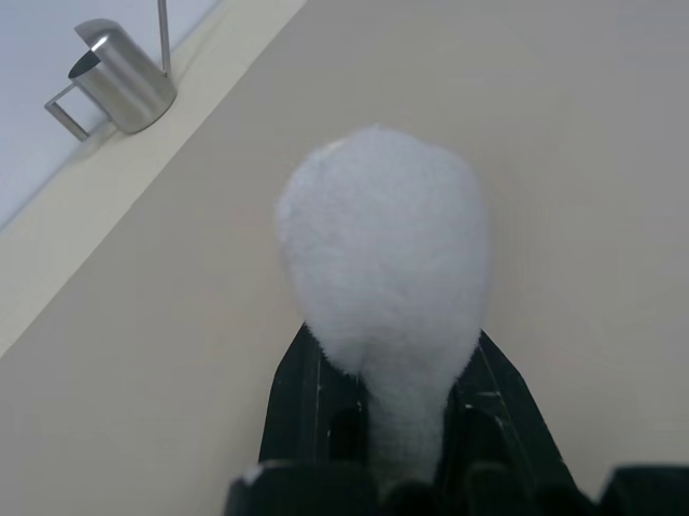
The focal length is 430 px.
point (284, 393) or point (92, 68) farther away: point (92, 68)
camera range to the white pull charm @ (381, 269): 6.0 centimetres
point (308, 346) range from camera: 7.0 centimetres
